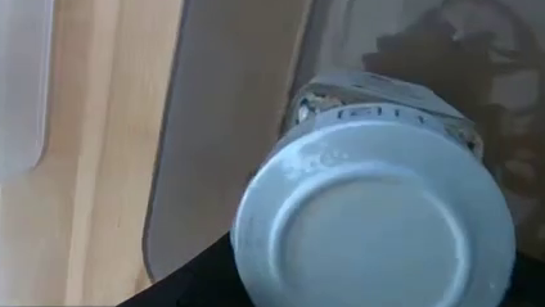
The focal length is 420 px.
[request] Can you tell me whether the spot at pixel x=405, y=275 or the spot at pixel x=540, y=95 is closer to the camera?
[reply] The spot at pixel x=405, y=275.
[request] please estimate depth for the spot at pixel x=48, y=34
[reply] Around 205 millimeters.
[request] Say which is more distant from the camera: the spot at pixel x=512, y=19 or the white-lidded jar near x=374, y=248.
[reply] The spot at pixel x=512, y=19.
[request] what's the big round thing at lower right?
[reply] pale lid or cap of a container
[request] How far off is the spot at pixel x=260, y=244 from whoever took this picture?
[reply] Around 71 millimeters.
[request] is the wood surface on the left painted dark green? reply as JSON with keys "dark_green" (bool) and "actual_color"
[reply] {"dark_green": false, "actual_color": "light tan"}
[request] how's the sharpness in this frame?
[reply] It's fairly soft and blurry overall, with little fine detail.
